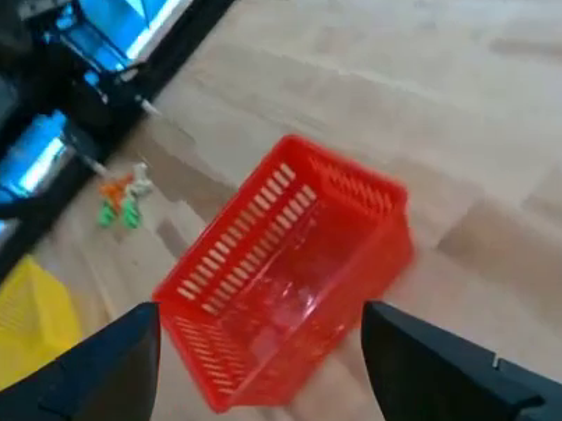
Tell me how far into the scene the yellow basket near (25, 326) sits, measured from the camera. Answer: Its depth is about 52.4 centimeters.
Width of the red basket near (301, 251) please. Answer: Around 15.1 centimeters, I'd say.
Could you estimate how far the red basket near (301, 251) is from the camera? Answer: That's 32.5 centimeters.
